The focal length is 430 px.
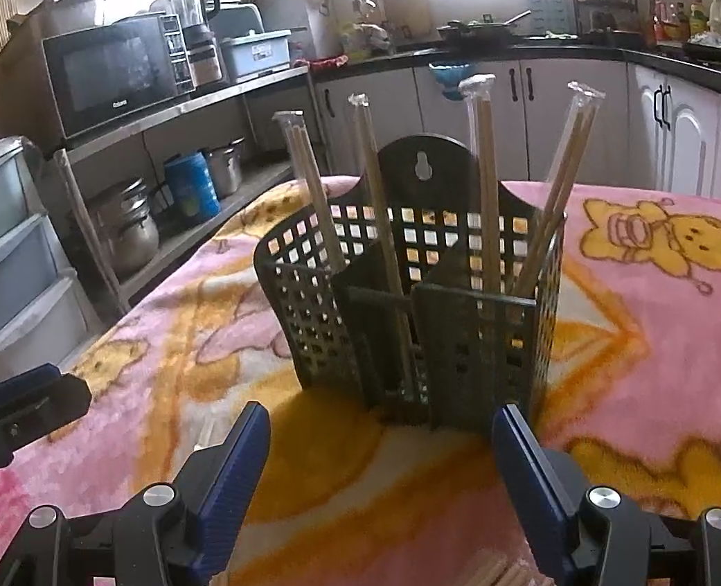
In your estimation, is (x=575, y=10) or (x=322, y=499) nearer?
(x=322, y=499)

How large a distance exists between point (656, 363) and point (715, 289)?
0.448ft

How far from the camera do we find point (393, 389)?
0.27 metres

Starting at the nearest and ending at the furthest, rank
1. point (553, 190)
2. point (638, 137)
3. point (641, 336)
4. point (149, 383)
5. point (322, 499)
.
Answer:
point (553, 190), point (322, 499), point (641, 336), point (149, 383), point (638, 137)

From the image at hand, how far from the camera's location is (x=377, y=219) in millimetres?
267

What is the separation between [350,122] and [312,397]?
5.269 ft

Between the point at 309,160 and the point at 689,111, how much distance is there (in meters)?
0.96

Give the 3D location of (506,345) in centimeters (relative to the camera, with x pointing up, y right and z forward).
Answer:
(-2.6, 7.1, 19.7)

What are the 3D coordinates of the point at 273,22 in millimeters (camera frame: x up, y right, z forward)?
(1317, -435, 1740)

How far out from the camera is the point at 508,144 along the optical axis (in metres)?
1.53

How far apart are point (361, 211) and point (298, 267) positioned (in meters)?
0.07

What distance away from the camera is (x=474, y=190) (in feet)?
0.78

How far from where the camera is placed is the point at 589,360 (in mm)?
274

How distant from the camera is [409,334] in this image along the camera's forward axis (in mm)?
232

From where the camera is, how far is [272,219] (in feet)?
2.09

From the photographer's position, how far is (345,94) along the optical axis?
1.64m

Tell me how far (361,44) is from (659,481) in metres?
2.14

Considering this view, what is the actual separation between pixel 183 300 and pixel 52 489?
0.891ft

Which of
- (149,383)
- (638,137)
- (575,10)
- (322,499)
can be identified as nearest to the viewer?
(322,499)

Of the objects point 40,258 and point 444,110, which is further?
point 444,110

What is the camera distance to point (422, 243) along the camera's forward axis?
0.912ft

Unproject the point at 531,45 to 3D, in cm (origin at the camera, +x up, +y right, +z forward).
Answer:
(94.6, 63.2, 131.7)

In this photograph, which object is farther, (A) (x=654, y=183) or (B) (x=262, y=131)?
(B) (x=262, y=131)
